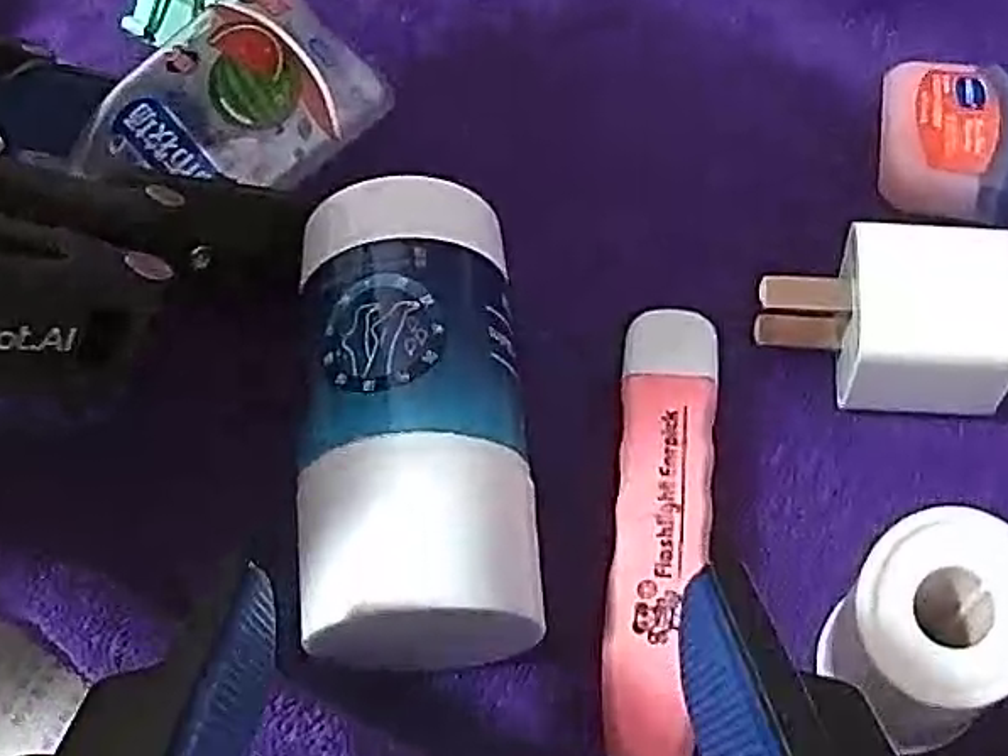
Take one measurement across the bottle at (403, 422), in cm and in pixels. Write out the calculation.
Actual span ~ 3.2 cm
Opposite edges: (304, 425), (520, 420)
Apparent span = sqrt((520 - 304)**2 + (425 - 420)**2) = 216 px
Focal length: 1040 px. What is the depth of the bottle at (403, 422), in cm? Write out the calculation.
Depth = focal length * actual span / apparent span = 1040 * 3.2 / 216 = 15.4 cm
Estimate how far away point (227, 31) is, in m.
0.187
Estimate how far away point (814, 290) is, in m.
0.164
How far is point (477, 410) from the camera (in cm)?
15.0
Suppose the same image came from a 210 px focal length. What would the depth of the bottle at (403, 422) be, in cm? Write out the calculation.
Depth = focal length * actual span / apparent span = 210 * 3.2 / 216 = 3.1 cm
